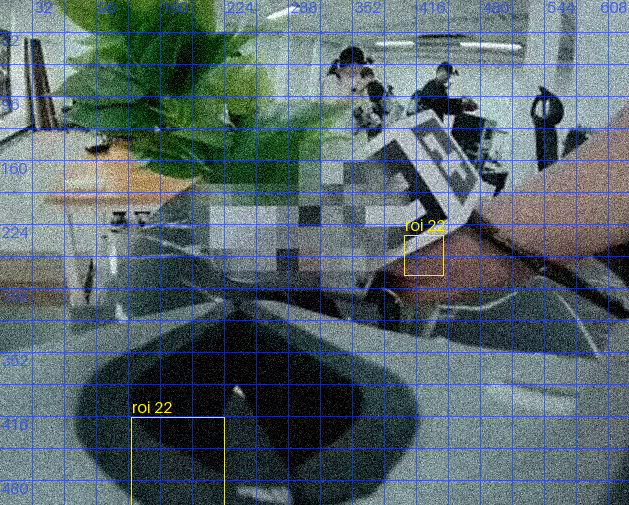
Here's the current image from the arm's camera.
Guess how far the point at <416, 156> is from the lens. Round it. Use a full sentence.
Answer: The distance between the camera and the point at <416, 156> comes out to 16 cm.
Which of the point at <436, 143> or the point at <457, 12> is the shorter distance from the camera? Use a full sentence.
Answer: In the depth comparison of the point at <436, 143> and the point at <457, 12>, the closer one is the point at <436, 143>.
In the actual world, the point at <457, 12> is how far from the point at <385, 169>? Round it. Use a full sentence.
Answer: The point at <385, 169> lies at a distance from the point at <457, 12> of about 554 cm.
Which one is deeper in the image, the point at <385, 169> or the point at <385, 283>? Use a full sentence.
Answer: Ranking the point at <385, 283> and the point at <385, 169> by depth, the farther comes out as the point at <385, 283>.
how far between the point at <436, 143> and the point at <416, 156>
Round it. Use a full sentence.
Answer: From the point at <436, 143> to the point at <416, 156> it is 2 cm.
